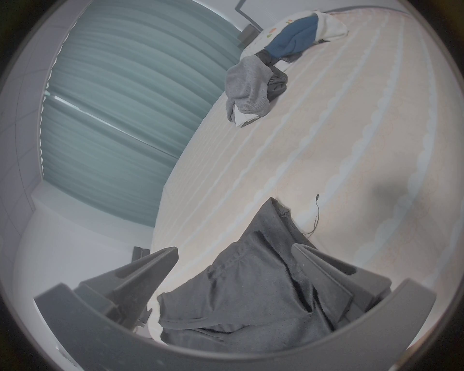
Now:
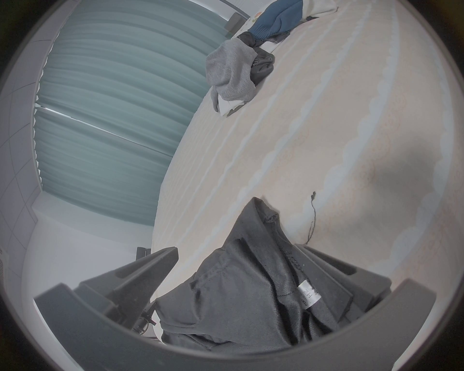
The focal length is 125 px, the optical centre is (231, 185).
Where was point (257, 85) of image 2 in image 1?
[271, 101]
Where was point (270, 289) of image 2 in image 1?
[285, 270]
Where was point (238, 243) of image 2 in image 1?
[256, 234]
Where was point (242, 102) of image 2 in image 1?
[257, 116]
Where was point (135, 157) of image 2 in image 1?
[140, 156]
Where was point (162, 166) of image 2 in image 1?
[166, 167]
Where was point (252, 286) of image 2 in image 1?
[268, 270]
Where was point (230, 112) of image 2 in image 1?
[245, 123]
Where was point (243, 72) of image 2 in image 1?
[261, 90]
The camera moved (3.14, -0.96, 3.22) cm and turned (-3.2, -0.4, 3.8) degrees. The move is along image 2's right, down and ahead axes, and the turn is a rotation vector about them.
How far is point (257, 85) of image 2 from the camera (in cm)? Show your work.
Match in image 1: (271, 101)
Lens distortion: too large to triangulate
Estimated depth ≈ 24.3 cm
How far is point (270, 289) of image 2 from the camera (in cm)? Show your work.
Match in image 1: (285, 270)
Lens distortion: too large to triangulate
Estimated depth ≈ 9.0 cm
